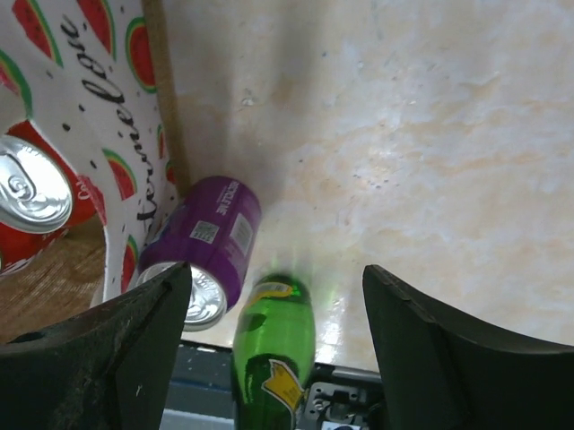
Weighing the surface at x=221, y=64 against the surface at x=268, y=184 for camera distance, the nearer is the surface at x=221, y=64.
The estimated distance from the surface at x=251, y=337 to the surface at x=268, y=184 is 122 mm.
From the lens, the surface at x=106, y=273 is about 153 mm away.
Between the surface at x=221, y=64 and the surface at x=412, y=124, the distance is 145 mm.
